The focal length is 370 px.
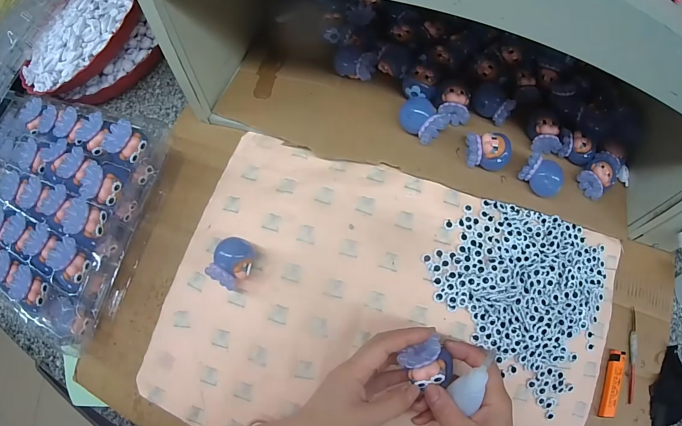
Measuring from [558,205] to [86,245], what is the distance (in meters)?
0.511

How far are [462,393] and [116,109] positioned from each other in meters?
0.550

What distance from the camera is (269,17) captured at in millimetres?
478

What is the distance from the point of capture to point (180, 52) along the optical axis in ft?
1.044

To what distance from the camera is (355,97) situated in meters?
0.429

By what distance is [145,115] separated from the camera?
0.446m

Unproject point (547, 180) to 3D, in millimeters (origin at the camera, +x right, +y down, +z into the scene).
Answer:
(226, -37, 363)

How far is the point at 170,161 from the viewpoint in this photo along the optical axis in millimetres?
412

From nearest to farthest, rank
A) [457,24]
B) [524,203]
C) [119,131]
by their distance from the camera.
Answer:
1. [119,131]
2. [524,203]
3. [457,24]

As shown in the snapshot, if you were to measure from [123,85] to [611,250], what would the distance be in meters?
0.670

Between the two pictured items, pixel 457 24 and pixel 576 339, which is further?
pixel 457 24

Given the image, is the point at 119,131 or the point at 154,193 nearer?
the point at 119,131

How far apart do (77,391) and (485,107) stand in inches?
22.80

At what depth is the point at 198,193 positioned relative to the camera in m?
0.401

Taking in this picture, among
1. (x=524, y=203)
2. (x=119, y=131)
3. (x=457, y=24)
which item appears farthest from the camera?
(x=457, y=24)

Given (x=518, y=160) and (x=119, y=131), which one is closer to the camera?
(x=119, y=131)

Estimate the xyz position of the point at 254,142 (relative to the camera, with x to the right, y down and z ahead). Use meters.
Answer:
(-0.101, -0.083, 0.422)

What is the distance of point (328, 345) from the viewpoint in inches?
13.37

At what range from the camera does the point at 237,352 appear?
338mm

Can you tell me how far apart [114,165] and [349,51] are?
30.0cm

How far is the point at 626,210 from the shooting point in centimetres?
38.0

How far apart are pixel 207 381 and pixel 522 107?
47.2 cm

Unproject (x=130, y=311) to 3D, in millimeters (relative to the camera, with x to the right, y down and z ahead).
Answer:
(-228, 106, 346)
